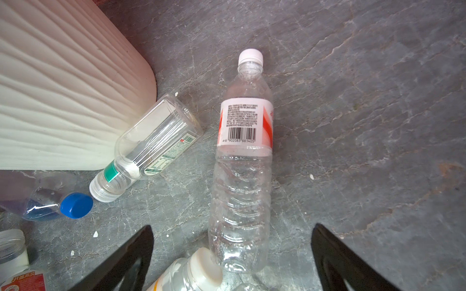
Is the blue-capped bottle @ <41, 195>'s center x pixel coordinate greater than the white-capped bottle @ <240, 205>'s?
no
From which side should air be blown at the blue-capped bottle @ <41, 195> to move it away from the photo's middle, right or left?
right
